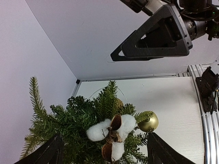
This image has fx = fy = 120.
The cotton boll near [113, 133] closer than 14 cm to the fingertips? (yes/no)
Yes.
